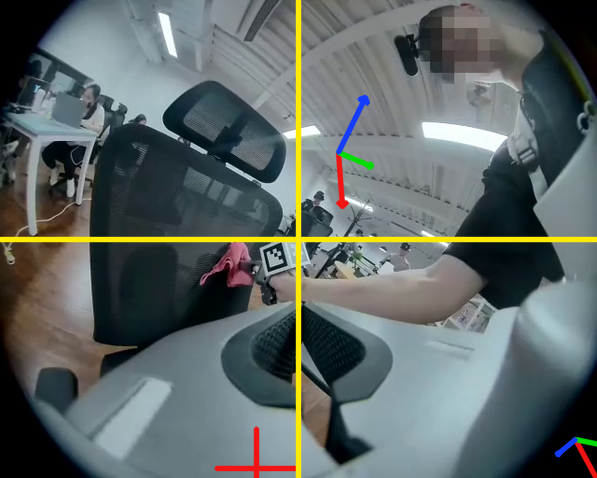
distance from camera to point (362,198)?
441 cm
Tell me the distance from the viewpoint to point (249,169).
37 cm
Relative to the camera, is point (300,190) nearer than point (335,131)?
no
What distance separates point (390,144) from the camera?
177 cm
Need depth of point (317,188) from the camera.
459 cm
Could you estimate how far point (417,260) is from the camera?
377 cm
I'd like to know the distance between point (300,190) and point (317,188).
64 cm
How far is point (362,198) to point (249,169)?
474 cm
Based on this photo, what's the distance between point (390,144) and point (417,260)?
388 cm
